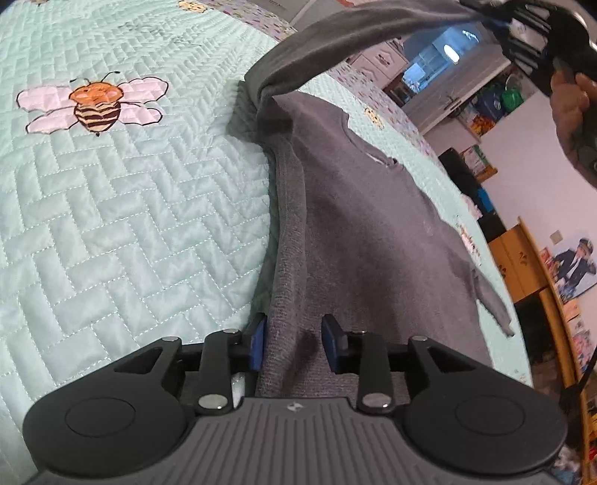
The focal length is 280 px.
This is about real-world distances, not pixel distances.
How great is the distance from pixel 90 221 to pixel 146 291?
4.8 centimetres

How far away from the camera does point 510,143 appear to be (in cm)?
177.2

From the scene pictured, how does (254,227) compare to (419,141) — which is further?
(419,141)

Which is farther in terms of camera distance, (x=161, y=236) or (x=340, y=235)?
(x=340, y=235)

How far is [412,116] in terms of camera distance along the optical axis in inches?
102.45

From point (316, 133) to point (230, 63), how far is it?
0.171 m

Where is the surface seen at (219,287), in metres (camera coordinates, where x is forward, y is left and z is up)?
(0.146, 0.040, -0.017)

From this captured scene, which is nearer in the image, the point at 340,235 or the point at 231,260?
the point at 231,260

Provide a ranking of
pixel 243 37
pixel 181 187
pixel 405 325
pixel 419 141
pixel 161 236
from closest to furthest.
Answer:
pixel 161 236 → pixel 181 187 → pixel 405 325 → pixel 243 37 → pixel 419 141

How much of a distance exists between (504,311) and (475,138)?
7.695 ft

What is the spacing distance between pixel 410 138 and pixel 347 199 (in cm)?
88.9

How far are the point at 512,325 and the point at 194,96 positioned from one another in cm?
91.4

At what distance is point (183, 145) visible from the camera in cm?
18.3

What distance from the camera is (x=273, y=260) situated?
181 millimetres

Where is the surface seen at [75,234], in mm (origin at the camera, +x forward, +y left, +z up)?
(105, 107, 10)

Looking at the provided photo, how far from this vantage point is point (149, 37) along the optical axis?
0.777 feet

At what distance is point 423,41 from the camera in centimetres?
319.0

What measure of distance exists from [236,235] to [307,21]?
2.315 m

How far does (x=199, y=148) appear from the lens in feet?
0.630

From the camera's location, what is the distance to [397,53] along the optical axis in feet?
5.849

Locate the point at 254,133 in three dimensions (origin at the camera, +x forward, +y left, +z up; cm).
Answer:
(25.0, 3.8, 11.7)

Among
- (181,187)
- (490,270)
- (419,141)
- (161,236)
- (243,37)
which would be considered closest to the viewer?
(161,236)

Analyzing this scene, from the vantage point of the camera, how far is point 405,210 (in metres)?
0.387
